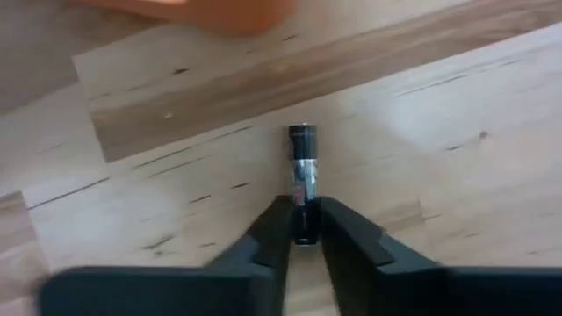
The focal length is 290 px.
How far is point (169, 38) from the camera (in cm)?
10.2
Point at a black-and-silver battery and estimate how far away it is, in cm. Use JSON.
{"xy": [303, 139], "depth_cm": 9.3}
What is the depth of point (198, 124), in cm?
10.4
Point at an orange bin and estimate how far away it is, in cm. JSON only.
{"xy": [241, 17], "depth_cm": 9.4}
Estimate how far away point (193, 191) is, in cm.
10.7
